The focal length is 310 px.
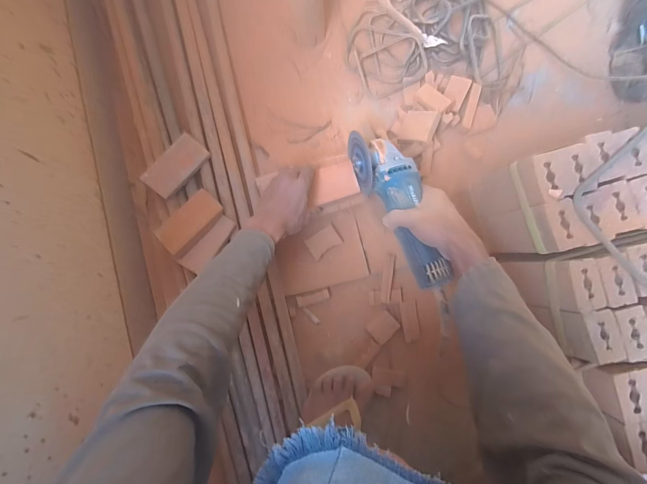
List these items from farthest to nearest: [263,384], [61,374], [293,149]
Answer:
[293,149], [263,384], [61,374]

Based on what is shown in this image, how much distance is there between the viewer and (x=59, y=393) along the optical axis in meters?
0.373

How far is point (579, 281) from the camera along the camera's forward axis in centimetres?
39.5

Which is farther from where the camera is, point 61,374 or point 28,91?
point 28,91

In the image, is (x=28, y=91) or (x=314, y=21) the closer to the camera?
(x=28, y=91)

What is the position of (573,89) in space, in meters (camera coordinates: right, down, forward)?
(0.503, -0.308, 0.634)

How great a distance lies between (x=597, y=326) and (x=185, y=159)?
66.6cm

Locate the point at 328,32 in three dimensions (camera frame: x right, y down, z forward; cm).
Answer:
(1.0, -42.8, 64.3)

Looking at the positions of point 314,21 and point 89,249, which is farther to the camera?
point 314,21

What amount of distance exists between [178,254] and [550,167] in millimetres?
568

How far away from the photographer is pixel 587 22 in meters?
0.640

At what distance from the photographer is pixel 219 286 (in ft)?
1.161

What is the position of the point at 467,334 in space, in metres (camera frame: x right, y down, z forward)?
(0.173, 0.111, 0.379)

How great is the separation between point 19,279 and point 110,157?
0.982ft

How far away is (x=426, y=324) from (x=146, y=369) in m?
0.488

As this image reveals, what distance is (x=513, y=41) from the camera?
25.24 inches

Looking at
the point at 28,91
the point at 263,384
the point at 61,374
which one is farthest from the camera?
the point at 263,384

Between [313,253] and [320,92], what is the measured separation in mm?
328

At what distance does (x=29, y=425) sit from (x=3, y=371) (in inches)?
2.55

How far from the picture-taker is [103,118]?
58.3cm

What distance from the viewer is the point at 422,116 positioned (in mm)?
576

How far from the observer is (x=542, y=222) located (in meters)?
0.410

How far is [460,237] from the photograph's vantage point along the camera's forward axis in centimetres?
41.2
